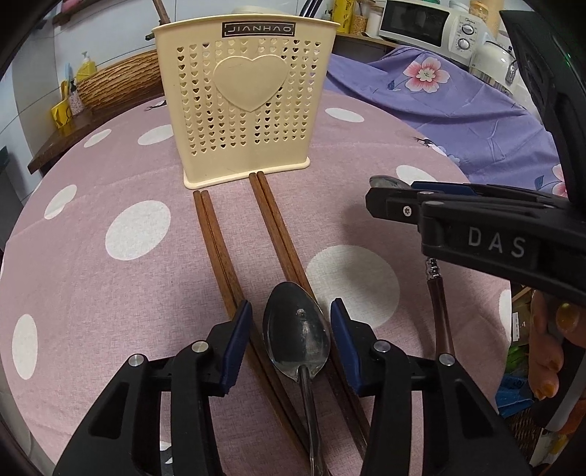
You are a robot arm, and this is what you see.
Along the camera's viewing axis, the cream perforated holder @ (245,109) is 15.4 cm out.
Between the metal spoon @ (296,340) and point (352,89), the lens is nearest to the metal spoon @ (296,340).
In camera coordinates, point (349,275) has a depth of 15.7 cm.
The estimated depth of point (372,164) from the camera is 25.0 cm.
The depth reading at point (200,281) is 14.3 cm.
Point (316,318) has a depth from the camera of 11.7 cm.
